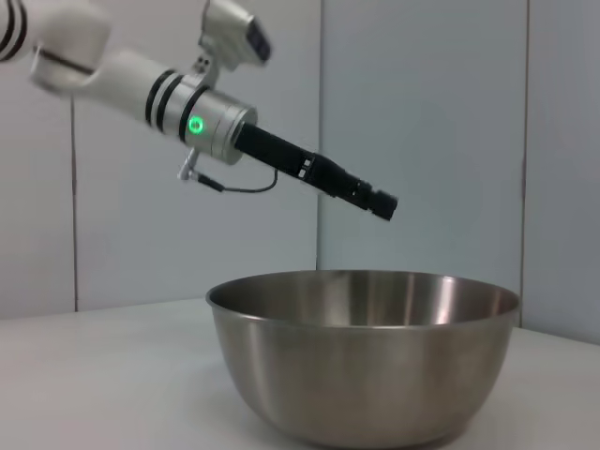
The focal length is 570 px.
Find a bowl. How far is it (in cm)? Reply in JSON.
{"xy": [349, 358], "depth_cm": 31.9}
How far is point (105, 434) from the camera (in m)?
0.39
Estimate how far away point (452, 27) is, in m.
0.78
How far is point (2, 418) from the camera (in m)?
0.41
